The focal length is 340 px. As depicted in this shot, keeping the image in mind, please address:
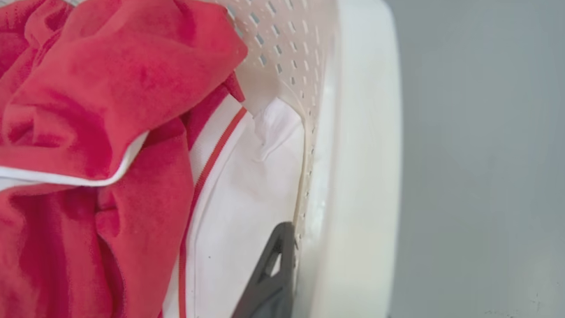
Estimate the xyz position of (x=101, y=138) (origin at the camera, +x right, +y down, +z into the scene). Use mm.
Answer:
(-59, -6, 117)

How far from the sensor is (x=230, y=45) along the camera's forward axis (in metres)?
0.141

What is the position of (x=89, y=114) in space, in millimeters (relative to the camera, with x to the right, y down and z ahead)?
(-62, -14, 116)

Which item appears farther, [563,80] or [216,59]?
[563,80]

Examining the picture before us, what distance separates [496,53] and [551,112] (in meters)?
0.050

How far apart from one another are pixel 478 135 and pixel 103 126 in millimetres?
206

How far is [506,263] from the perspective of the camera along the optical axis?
0.674 feet

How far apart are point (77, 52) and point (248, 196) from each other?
0.078m

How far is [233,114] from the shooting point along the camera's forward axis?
149mm

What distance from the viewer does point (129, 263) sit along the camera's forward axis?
0.128 metres

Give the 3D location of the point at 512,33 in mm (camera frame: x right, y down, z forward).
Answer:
(146, -80, 211)

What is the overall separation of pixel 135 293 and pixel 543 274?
230 millimetres

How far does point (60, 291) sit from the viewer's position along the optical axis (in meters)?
0.124

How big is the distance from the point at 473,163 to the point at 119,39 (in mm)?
202

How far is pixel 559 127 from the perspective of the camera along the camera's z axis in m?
0.203

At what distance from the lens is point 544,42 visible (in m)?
0.208

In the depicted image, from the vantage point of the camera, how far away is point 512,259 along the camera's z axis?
205 millimetres

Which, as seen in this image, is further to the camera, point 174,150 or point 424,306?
point 424,306

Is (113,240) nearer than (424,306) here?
Yes

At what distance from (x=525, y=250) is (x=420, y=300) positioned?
0.073 m

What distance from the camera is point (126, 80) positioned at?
0.385 feet
